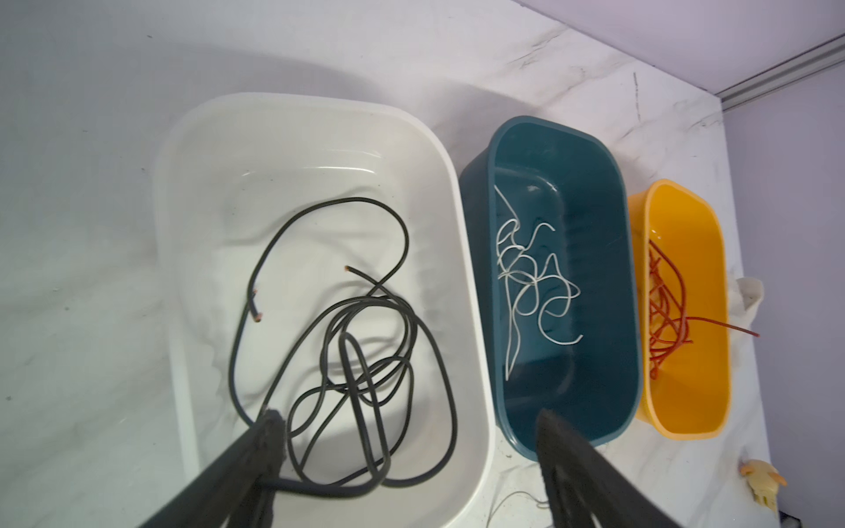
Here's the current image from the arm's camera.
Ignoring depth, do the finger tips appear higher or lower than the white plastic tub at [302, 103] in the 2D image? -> The finger tips are lower in the 2D image.
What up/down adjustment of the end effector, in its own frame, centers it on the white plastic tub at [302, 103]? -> You'd move 8.6 cm up.
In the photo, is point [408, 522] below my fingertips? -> Yes.
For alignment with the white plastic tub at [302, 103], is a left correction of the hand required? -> Yes.
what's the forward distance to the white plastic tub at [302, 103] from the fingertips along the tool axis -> 12.3 cm from the fingertips.
